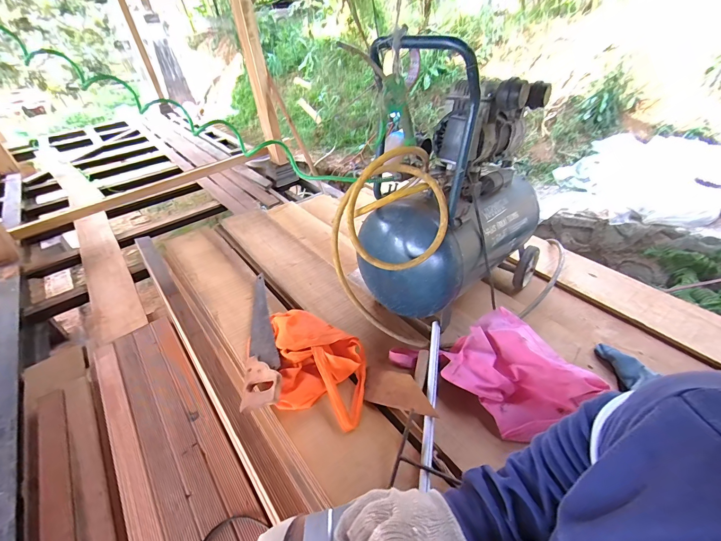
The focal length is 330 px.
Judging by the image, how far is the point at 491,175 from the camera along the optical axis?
2.844 ft

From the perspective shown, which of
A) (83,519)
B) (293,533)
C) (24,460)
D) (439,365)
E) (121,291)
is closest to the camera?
(293,533)

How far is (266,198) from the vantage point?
7.968ft

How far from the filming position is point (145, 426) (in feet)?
3.38

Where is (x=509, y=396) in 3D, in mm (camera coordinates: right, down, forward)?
(313, 265, 693)

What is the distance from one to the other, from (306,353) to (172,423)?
58.7 cm

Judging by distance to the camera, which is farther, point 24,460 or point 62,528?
point 24,460

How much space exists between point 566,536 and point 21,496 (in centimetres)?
138.9

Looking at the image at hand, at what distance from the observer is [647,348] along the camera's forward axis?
35.57 inches

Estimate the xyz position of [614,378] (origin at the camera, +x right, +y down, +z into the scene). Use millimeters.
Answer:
(628, 267, 813)

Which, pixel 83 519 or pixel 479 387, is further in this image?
pixel 83 519

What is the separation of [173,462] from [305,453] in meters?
0.53

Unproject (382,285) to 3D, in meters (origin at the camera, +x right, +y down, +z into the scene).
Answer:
(0.054, 0.037, 0.816)

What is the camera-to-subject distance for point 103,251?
1942 mm

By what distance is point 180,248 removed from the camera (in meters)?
1.26

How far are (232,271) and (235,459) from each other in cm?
58.9

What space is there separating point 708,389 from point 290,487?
81.4 cm

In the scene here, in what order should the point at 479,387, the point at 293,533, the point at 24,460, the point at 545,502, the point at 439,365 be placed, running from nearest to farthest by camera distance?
the point at 545,502, the point at 293,533, the point at 479,387, the point at 439,365, the point at 24,460

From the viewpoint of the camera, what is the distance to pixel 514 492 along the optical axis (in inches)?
14.81

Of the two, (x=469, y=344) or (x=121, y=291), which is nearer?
(x=469, y=344)

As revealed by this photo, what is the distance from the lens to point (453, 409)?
0.72 meters

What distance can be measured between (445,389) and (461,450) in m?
0.13

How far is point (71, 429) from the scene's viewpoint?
1061mm
